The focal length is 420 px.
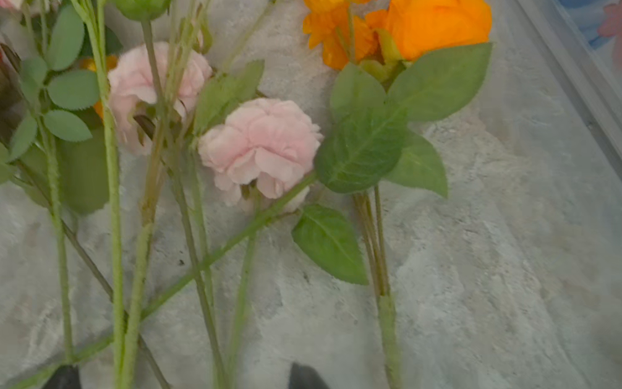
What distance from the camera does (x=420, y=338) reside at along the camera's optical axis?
0.272 meters

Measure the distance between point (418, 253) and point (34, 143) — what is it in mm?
256

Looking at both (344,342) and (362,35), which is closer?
(344,342)

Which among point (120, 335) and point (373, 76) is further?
point (373, 76)

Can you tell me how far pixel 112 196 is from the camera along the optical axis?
0.775 ft

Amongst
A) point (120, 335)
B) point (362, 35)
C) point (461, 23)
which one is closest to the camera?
point (120, 335)

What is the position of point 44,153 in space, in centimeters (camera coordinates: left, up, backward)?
(18.0, 2.4, -24.5)

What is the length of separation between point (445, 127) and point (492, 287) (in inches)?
3.79

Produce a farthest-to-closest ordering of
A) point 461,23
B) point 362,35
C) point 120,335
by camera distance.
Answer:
point 362,35, point 461,23, point 120,335

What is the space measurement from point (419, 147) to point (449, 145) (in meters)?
0.059

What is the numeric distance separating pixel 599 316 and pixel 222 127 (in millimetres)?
228

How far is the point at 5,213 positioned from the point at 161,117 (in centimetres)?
13.8

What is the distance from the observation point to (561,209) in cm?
30.7

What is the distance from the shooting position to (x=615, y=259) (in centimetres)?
30.2

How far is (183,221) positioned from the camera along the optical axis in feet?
0.890

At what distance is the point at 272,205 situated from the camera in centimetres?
26.7

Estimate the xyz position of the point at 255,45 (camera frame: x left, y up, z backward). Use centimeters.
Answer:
(4.4, 10.9, -31.9)

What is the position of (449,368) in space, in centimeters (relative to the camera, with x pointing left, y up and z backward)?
(-6.9, -8.7, -27.0)

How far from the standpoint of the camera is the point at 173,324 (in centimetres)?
25.2

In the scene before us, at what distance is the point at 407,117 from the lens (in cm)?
26.4

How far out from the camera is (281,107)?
0.835 feet

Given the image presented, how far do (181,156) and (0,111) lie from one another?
0.458 ft
